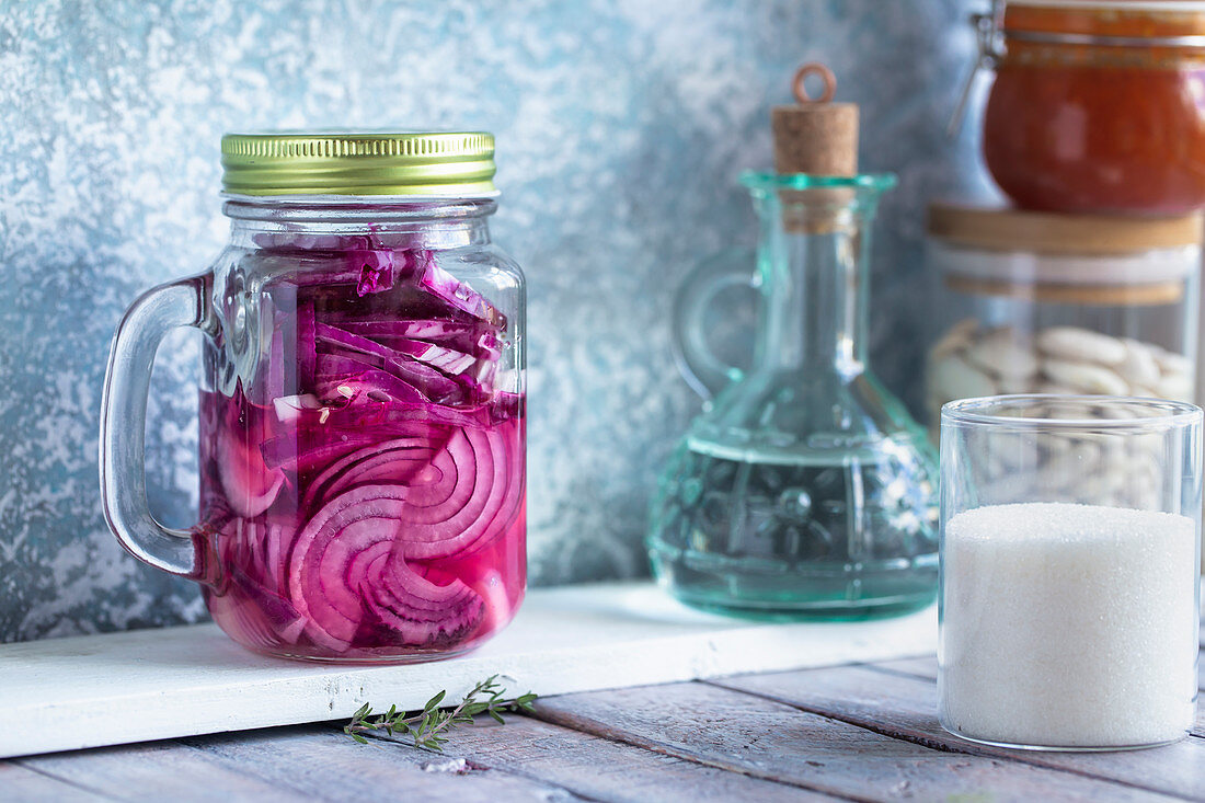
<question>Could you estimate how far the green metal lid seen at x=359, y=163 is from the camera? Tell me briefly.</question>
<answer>The green metal lid seen at x=359, y=163 sits about 59.3 cm away.</answer>
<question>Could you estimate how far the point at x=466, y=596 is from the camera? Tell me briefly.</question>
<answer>The point at x=466, y=596 sits about 61.5 cm away.</answer>
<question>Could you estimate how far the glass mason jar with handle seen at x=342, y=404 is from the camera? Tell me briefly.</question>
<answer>The glass mason jar with handle seen at x=342, y=404 sits about 59.6 cm away.</answer>
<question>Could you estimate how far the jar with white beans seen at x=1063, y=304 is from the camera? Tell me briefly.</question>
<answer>The jar with white beans seen at x=1063, y=304 sits about 72.7 cm away.</answer>
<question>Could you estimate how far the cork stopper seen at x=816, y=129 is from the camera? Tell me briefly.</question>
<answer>The cork stopper seen at x=816, y=129 sits about 68.0 cm away.</answer>
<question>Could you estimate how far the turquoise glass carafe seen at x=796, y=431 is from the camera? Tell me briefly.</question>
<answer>The turquoise glass carafe seen at x=796, y=431 sits about 67.8 cm away.</answer>
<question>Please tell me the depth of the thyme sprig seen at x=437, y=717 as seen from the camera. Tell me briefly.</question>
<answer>Somewhere near 60.6 cm.</answer>
